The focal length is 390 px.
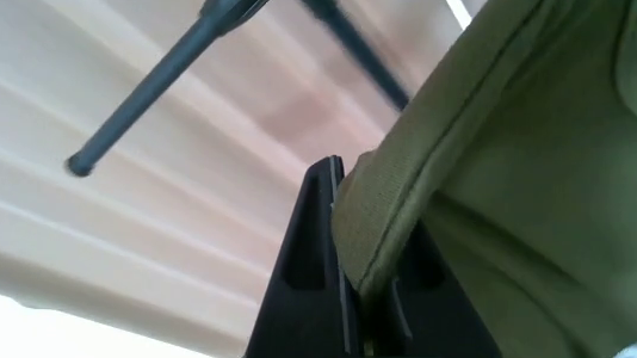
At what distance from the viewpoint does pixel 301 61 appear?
1.831 ft

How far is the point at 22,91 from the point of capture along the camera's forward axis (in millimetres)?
562

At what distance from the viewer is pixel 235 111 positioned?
24.21 inches

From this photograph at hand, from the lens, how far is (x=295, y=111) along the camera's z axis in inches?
24.50

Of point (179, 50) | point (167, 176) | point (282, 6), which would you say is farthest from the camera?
point (167, 176)

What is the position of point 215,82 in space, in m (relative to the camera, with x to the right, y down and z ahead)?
(-0.153, -0.143, 0.576)

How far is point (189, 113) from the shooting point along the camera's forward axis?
2.039 ft

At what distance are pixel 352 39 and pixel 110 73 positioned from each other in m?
0.421

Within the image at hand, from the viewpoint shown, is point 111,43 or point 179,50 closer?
point 179,50

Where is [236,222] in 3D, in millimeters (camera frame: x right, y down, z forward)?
(-172, 90, 811)

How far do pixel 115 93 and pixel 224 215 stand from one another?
1.030 ft

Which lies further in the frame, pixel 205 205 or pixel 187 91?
pixel 205 205

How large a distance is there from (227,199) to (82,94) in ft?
0.993

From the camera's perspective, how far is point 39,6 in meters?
0.481

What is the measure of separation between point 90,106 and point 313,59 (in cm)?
34.7

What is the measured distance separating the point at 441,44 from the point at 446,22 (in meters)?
0.035

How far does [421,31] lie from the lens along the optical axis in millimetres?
544

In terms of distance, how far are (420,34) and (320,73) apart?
0.151 metres

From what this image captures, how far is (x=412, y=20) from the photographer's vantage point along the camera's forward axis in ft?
1.747

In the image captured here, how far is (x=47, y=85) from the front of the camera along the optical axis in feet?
1.834

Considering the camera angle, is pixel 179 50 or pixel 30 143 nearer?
pixel 179 50

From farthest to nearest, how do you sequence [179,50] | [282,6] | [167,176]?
[167,176] → [282,6] → [179,50]

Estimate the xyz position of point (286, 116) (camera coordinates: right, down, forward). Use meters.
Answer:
(-0.052, -0.101, 0.627)
